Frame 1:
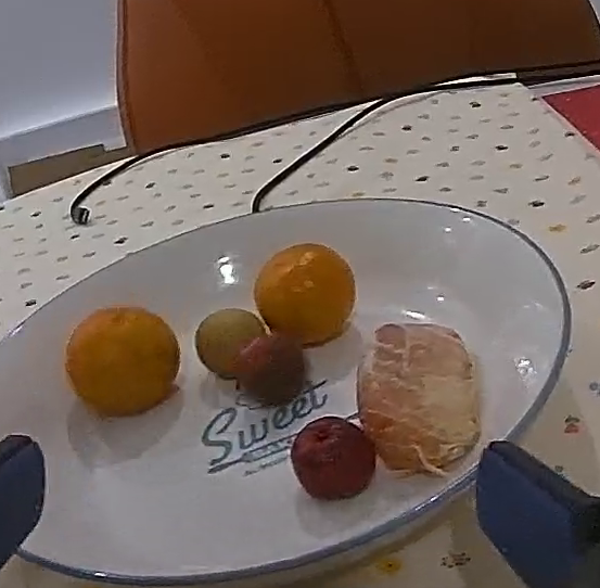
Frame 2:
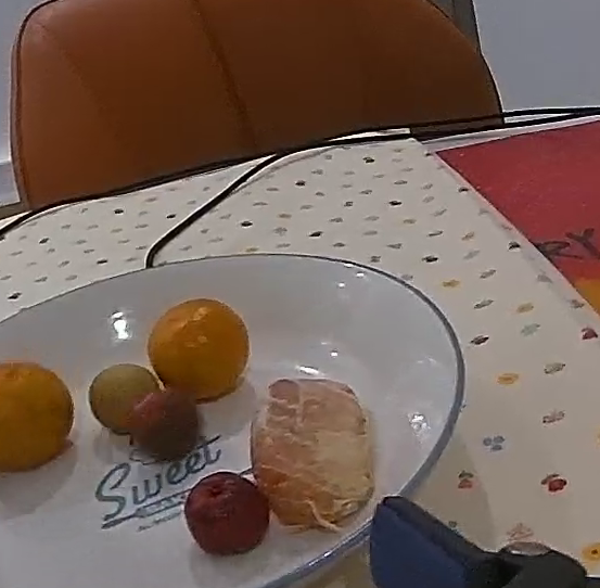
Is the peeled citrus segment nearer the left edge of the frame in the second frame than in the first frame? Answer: yes
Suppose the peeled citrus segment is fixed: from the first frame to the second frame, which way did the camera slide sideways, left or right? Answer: right
